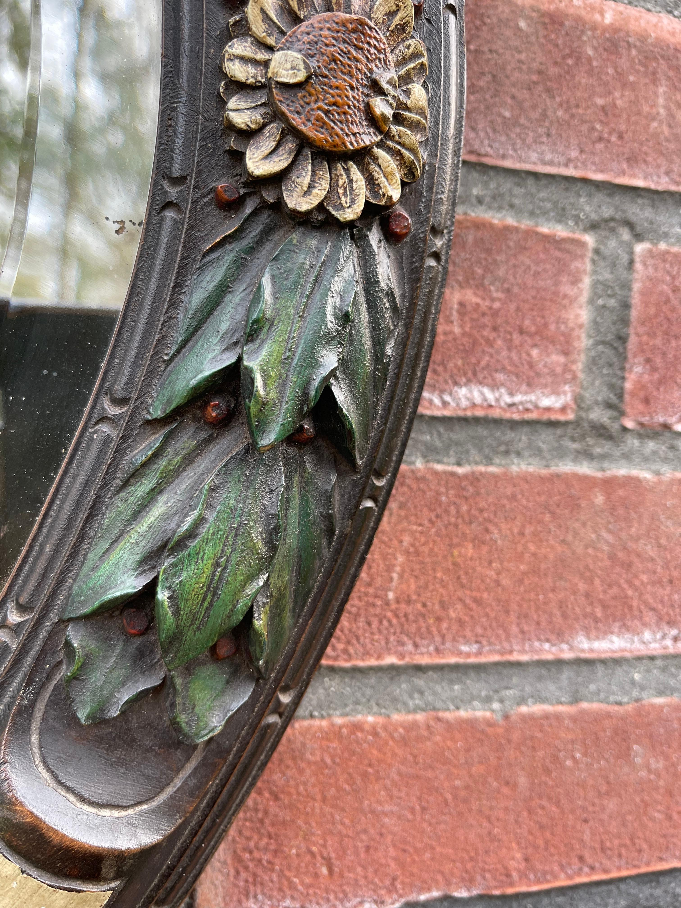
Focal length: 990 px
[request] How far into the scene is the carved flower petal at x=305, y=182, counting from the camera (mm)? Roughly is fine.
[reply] 223
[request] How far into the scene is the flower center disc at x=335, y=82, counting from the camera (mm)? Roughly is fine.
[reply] 220
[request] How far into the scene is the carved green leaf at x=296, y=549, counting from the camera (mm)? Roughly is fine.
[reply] 240
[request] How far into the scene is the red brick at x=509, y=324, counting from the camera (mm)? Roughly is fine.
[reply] 310
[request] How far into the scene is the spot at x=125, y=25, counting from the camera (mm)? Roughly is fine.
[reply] 227
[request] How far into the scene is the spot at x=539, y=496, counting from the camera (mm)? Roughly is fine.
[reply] 318
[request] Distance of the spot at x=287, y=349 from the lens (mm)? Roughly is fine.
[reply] 226
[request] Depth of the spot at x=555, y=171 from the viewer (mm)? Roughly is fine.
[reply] 308
